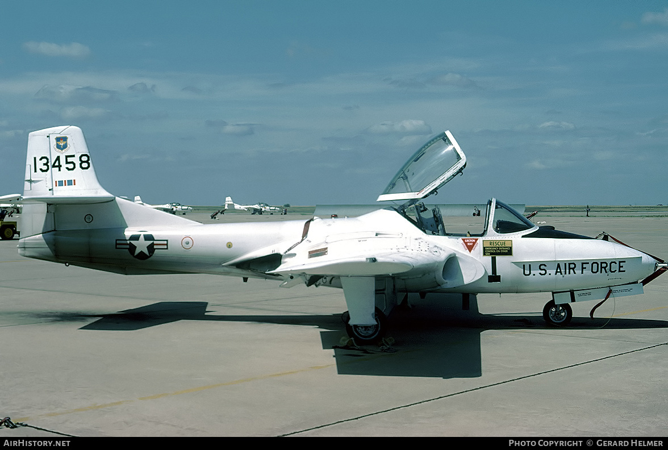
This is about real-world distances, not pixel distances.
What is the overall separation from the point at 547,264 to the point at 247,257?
4712 millimetres

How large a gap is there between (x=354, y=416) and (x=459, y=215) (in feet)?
18.0

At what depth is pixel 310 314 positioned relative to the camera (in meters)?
11.8

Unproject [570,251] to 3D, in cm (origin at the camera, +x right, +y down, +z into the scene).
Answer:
(363, 41, 1002)

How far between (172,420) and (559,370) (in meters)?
4.41

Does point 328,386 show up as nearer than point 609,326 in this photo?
Yes

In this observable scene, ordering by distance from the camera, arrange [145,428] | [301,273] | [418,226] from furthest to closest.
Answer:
[418,226], [301,273], [145,428]

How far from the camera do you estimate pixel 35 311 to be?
11898 millimetres

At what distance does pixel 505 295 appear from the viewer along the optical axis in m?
14.2

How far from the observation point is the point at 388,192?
10594 millimetres

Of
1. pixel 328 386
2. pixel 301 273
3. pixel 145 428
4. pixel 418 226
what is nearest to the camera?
pixel 145 428

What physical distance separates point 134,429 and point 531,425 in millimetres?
3345

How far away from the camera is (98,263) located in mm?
11117

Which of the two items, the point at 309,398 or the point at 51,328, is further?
the point at 51,328

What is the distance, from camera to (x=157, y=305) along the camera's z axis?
12883 millimetres

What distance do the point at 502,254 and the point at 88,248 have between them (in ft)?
22.4

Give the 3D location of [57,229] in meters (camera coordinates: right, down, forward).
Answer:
(-4.69, 0.08, 11.04)

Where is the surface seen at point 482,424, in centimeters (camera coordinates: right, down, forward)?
(127, 170, 556)

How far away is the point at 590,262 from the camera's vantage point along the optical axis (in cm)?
998

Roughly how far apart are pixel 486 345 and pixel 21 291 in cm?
1089

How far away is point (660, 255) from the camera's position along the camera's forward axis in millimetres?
23234

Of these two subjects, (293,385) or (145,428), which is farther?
(293,385)

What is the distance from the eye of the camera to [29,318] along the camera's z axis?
11.1 metres
